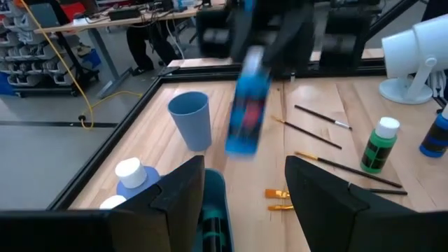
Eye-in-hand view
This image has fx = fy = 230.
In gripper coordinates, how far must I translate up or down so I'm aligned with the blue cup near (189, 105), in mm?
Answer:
down: 61
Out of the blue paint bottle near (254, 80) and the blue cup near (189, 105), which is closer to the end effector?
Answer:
blue paint bottle
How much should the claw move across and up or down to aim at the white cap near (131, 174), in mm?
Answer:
left: 110 and down: 72
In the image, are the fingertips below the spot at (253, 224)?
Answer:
no
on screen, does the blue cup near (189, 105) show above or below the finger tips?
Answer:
above
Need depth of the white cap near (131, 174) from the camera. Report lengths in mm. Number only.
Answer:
238
